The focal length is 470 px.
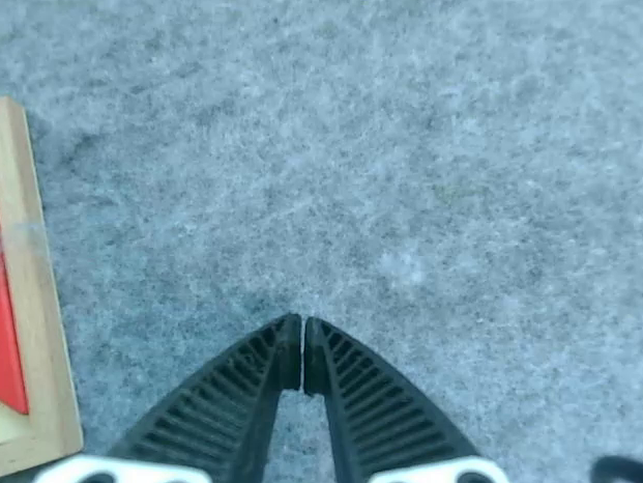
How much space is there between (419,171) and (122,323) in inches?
4.08

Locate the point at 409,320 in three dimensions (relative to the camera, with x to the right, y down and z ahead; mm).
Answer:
(26, 23, 136)

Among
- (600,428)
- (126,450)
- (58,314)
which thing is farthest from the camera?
(58,314)

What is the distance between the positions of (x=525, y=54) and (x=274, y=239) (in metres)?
0.097

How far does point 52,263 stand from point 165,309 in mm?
43

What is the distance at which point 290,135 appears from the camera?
0.495 ft

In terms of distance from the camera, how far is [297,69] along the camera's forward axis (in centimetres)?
15.6

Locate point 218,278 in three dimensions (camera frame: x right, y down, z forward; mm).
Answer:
(-32, 11, 145)

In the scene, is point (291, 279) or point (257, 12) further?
point (257, 12)

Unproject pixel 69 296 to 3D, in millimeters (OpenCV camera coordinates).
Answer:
(-81, 18, 153)

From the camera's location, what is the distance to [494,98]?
0.143 meters

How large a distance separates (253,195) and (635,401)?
12.3 centimetres

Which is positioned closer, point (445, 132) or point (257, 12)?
point (445, 132)

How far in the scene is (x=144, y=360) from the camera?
0.145 metres

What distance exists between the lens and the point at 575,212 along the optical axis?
13.4 centimetres

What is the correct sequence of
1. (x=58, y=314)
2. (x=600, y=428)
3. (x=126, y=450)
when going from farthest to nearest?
(x=58, y=314), (x=600, y=428), (x=126, y=450)

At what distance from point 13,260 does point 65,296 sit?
19mm

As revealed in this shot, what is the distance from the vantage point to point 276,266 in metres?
0.143

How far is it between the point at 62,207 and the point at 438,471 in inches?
5.64

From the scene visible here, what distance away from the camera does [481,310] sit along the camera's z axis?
0.134 metres

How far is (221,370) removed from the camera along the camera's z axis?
0.103m

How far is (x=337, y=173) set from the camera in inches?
5.74

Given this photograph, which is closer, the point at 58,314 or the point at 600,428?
the point at 600,428
